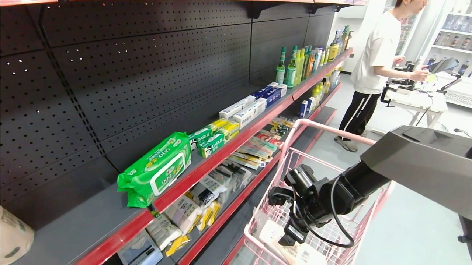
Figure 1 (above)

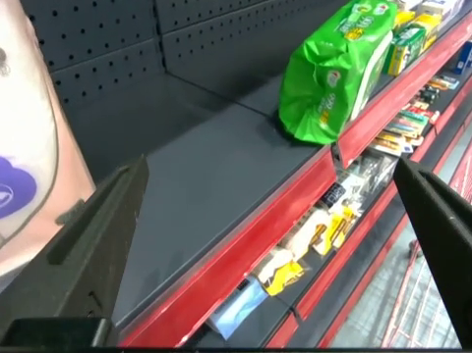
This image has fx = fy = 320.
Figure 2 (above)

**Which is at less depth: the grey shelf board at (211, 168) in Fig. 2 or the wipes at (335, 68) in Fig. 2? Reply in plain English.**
Between the grey shelf board at (211, 168) in Fig. 2 and the wipes at (335, 68) in Fig. 2, the one that comes first in depth is the wipes.

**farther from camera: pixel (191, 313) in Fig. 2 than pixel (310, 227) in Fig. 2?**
Nope

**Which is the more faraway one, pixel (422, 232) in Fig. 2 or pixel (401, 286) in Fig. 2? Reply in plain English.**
Given pixel (422, 232) in Fig. 2 and pixel (401, 286) in Fig. 2, the farther one from the lens is pixel (401, 286) in Fig. 2.

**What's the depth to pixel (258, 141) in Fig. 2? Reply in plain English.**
Along the camera's viewing axis, pixel (258, 141) in Fig. 2 is 0.374 metres out.

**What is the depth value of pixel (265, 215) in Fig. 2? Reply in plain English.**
Pixel (265, 215) in Fig. 2 sits 0.302 metres from the camera.

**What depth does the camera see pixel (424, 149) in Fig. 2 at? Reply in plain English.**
Pixel (424, 149) in Fig. 2 is at a depth of 1.021 metres.

